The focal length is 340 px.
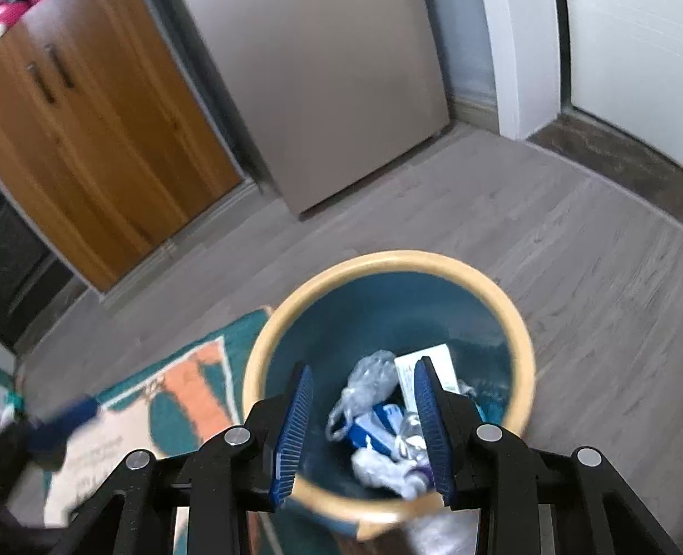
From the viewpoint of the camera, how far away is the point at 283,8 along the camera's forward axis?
0.550 meters

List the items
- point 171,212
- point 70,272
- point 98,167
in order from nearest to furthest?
1. point 98,167
2. point 171,212
3. point 70,272

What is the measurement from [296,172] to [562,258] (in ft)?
2.064

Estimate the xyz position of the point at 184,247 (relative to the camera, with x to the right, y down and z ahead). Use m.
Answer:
(-0.497, -0.097, 1.005)

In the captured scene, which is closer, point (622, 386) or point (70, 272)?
point (622, 386)

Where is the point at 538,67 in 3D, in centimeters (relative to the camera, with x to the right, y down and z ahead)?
(55.2, -61.5, 73.1)

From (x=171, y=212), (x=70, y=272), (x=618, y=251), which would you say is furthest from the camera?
(x=70, y=272)

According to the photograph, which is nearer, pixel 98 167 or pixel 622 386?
pixel 622 386

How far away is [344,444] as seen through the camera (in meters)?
0.408

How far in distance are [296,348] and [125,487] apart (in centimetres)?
31.2

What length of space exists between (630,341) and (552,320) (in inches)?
6.26

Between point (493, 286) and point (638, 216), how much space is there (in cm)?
62.6

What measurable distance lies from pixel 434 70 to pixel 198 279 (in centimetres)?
88.7

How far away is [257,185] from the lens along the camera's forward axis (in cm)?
103.4

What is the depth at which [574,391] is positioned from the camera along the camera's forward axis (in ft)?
1.387

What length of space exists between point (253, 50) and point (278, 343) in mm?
601

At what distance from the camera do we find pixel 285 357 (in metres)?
0.354

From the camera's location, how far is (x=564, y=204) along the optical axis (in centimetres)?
65.6

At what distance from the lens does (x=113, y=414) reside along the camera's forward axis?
15.29 inches

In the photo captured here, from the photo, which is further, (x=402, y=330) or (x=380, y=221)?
(x=380, y=221)

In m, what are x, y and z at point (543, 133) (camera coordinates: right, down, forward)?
(0.605, -0.446, 0.847)

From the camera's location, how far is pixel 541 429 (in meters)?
0.410

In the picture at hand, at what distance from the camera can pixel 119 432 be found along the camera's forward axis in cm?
36.6
